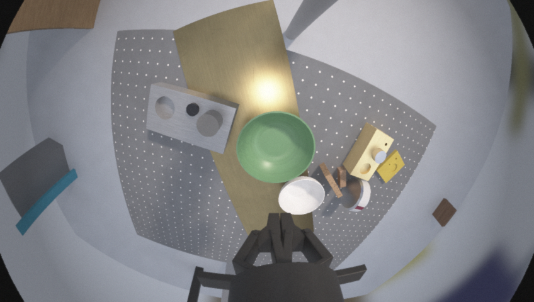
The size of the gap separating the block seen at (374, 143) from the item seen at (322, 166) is 3.8 cm.
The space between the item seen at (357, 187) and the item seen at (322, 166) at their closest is 2.4 cm.
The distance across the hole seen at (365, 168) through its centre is 3.0 cm.
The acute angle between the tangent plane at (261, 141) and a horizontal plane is 2 degrees.
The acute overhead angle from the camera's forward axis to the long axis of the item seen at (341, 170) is 13 degrees.
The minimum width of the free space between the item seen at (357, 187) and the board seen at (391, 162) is 5.0 cm.
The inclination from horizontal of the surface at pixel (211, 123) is 0 degrees.
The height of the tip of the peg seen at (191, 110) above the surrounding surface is 0.8 cm.
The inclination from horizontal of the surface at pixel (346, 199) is 90 degrees.
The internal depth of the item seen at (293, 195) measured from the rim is 4.1 cm.
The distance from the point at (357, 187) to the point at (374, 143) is 11.2 cm.
